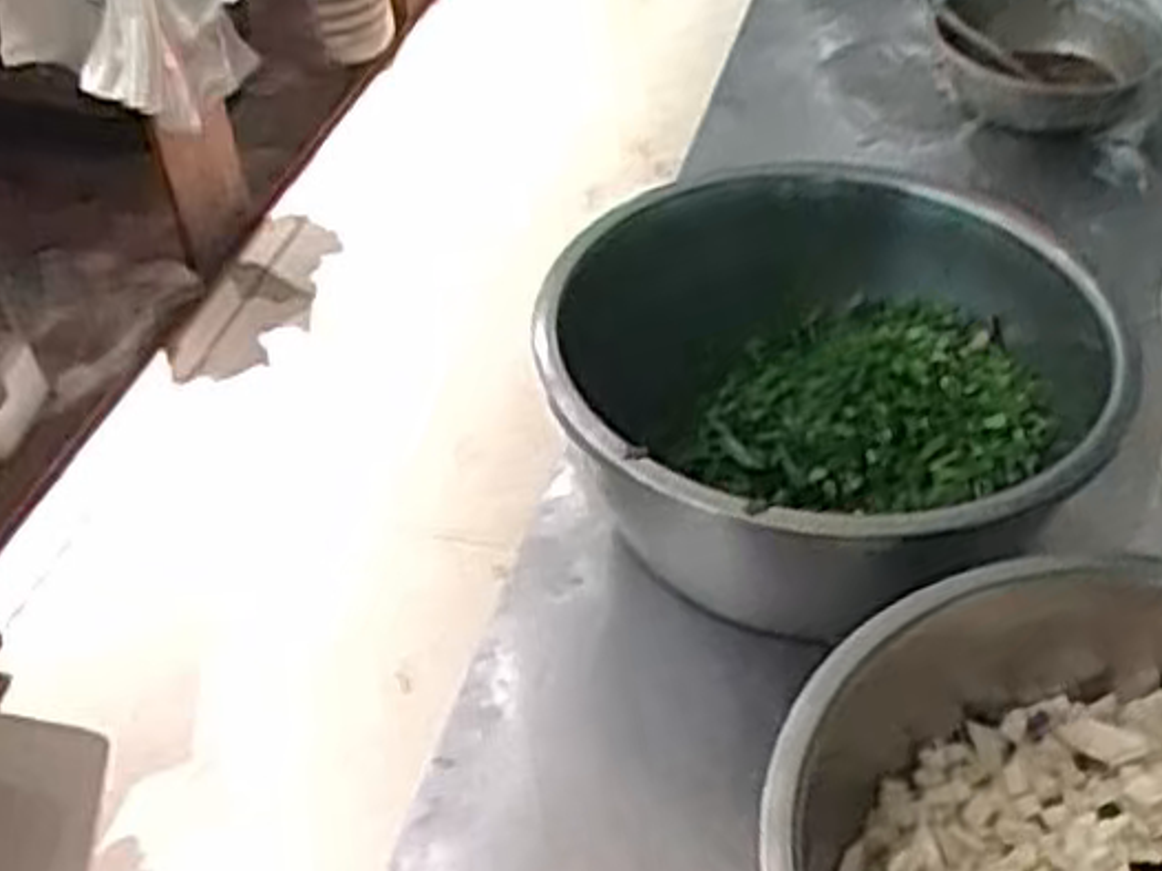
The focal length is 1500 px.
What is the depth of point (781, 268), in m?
0.749
